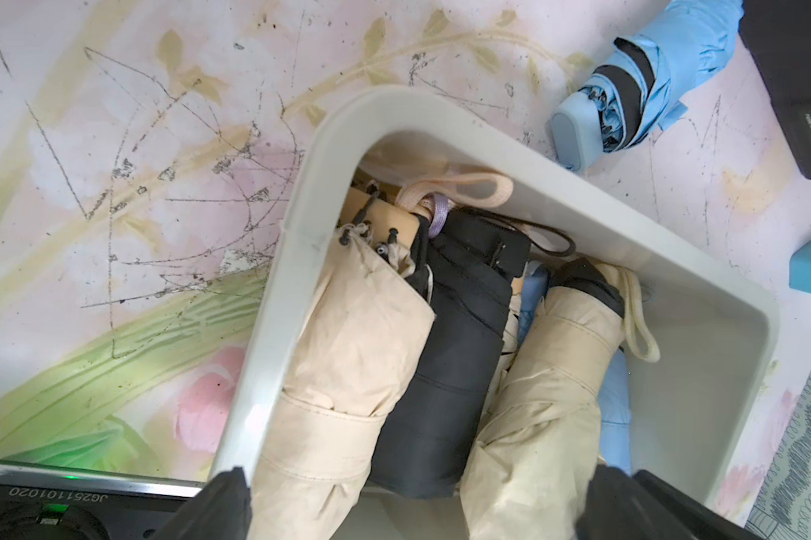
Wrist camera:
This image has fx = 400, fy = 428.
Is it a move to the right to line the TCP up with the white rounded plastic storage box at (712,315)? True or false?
true
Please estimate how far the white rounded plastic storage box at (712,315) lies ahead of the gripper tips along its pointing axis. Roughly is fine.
16 centimeters
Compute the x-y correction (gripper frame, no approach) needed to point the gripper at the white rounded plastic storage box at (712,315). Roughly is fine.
right by 19 centimeters; down by 6 centimeters
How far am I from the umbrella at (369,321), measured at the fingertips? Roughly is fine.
7 centimeters
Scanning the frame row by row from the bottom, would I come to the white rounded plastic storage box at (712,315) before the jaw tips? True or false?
false
